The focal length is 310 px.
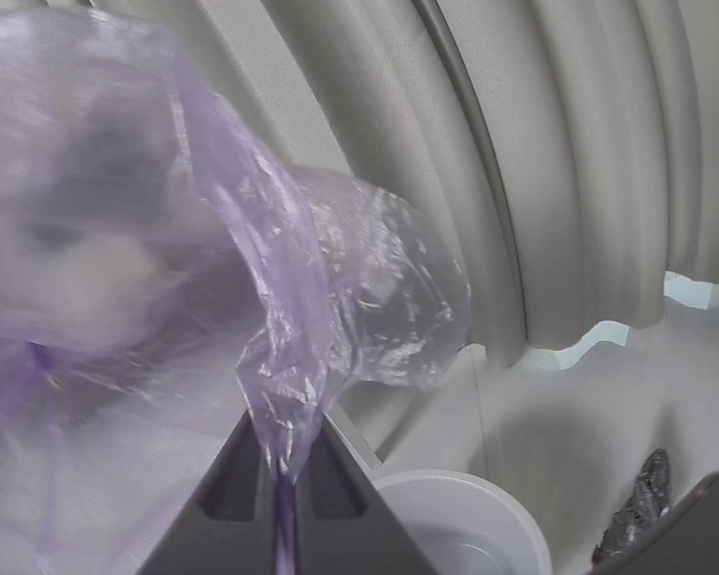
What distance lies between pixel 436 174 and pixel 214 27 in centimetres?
41.1

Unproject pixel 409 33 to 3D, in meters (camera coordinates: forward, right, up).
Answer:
(0.276, 0.069, 0.266)

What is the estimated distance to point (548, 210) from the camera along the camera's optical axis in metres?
0.40

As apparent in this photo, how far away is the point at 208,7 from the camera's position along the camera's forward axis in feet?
1.05

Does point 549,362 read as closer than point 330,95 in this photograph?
No

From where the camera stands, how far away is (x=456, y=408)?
60.4cm

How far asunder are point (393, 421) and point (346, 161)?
506 mm

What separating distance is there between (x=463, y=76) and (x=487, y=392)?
1.754 feet

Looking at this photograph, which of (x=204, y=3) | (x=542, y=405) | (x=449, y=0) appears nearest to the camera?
(x=449, y=0)

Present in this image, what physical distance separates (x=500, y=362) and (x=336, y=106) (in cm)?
51.6

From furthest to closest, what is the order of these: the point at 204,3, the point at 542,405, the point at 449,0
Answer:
the point at 542,405, the point at 204,3, the point at 449,0

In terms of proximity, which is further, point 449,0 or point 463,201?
point 463,201

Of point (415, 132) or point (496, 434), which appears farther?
point (496, 434)

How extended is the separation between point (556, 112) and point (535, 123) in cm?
3.2

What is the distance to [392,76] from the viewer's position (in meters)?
0.37

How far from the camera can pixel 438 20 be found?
0.28 metres

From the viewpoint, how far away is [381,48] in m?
0.33

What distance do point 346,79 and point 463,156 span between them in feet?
0.60

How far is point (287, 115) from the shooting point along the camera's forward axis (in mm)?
408

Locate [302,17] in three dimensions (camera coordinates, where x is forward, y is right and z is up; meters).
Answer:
(0.303, -0.054, 0.339)

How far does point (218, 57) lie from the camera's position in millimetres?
370

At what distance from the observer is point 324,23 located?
32.2 cm

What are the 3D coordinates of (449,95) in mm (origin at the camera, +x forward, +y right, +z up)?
(316, 111, 209)
